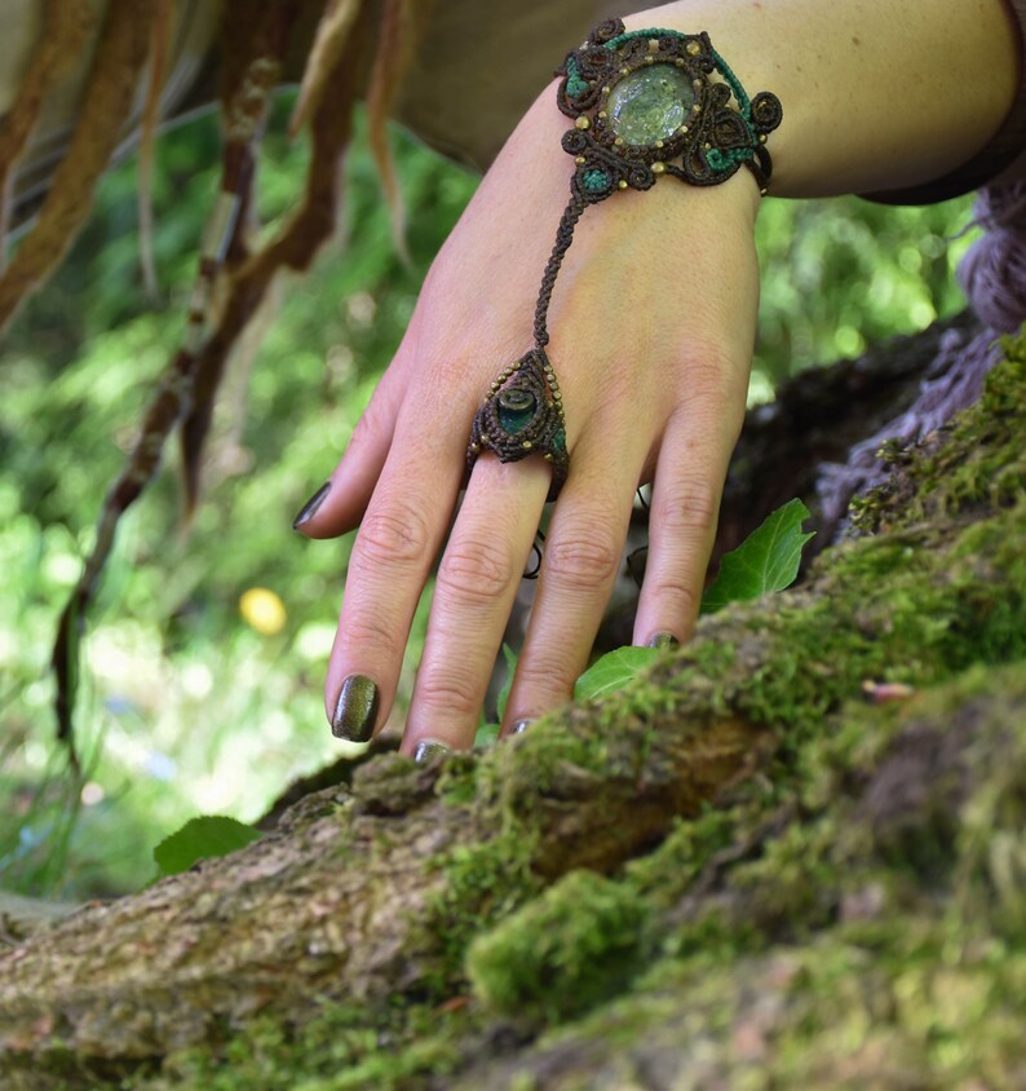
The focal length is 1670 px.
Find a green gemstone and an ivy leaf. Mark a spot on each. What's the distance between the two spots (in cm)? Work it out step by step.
Green gemstone: pixel (650, 104), depth ≈ 41.2 cm
Ivy leaf: pixel (761, 560), depth ≈ 37.6 cm
Gap across the image ≈ 11.4 cm
Depth gap = 41.2 - 37.6 = 3.6 cm
Distance = sqrt(gap across the image^2 + depth gap^2) = sqrt(11.4^2 + 3.6^2) = 12.0 cm
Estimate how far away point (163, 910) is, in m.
0.307
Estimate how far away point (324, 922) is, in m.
0.295
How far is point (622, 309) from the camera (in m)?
0.398
